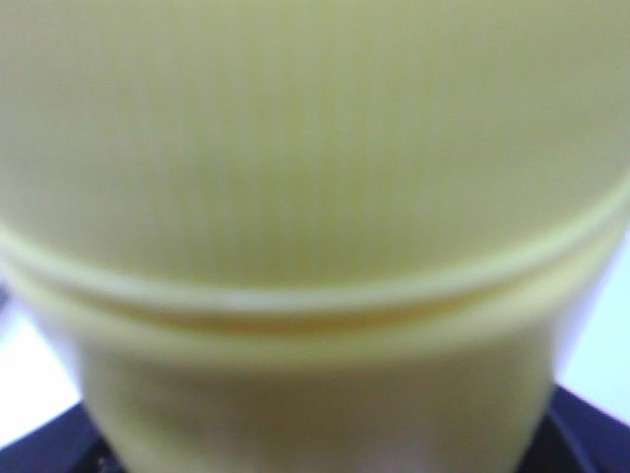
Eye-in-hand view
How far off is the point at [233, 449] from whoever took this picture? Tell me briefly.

Roughly 7.0 centimeters from the viewpoint.

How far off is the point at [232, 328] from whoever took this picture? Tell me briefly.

Roughly 15.6 centimeters from the viewpoint.

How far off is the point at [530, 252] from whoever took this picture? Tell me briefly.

Roughly 20.4 centimeters from the viewpoint.

